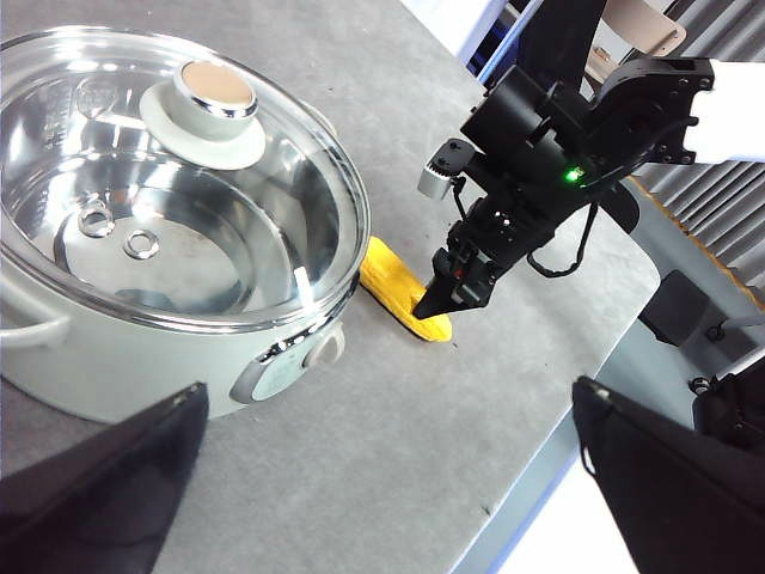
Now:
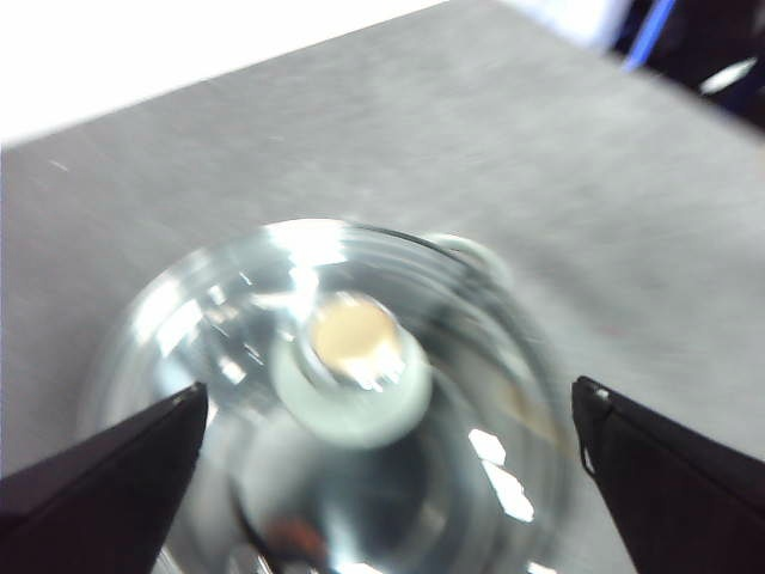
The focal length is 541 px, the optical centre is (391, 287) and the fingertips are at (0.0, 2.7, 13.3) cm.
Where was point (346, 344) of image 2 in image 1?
[209, 88]
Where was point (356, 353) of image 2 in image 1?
[215, 98]
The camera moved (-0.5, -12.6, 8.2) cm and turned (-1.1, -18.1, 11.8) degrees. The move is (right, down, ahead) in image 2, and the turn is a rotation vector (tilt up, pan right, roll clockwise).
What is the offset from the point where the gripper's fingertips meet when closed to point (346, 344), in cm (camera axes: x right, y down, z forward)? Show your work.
In image 1: (209, 88)
Lens distortion: small
Corrected for the turn = (209, 88) rotated by (1.1, 18.1, -11.8) degrees = (349, 111)
Shift in y = 111 − 344 = -233 px
Pixels from centre = 111 − 287 = -176 px
Depth = (focal length × move down − pixels from centre × move ahead) / shift = (541 × (-12.6) − (-176) × 8.2) / (-233) = (-6816.6 − (-1443.2)) / (-233) = -5373.4 / (-233) = 23.1 cm
Right of the camera = (x − centre x) × depth / focal length = (346 − 391) × 23.1 / 541 = -1.9 cm
Down from the camera = (y − centre y) × depth / focal length = (344 − 287) × 23.1 / 541 = 2.4 cm
Offset = (right, down, depth) − fingertips = (-1.9, 2.4, 23.1) − (0.0, 2.7, 13.3) = (-1.9, -0.3, 9.8) cm
Is that point where the fingertips would close? no
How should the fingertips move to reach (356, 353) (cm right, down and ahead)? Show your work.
In image 1: (215, 98)
Lens distortion: small
Corrected for the turn = (215, 98) rotated by (1.1, 18.1, -11.8) degrees = (357, 119)
Shift in y = 119 − 353 = -234 px
Pixels from centre = 119 − 287 = -168 px
Depth = (focal length × move down − pixels from centre × move ahead) / shift = (541 × (-12.6) − (-168) × 8.2) / (-234) = (-6816.6 − (-1377.6)) / (-234) = -5439 / (-234) = 23.2 cm
Right of the camera = (x − centre x) × depth / focal length = (356 − 391) × 23.2 / 541 = -1.5 cm
Down from the camera = (y − centre y) × depth / focal length = (353 − 287) × 23.2 / 541 = 2.8 cm
Offset = (right, down, depth) − fingertips = (-1.5, 2.8, 23.2) − (0.0, 2.7, 13.3) = (-1.5, 0.1, 9.9) cm
Is that point where the fingertips would close? no
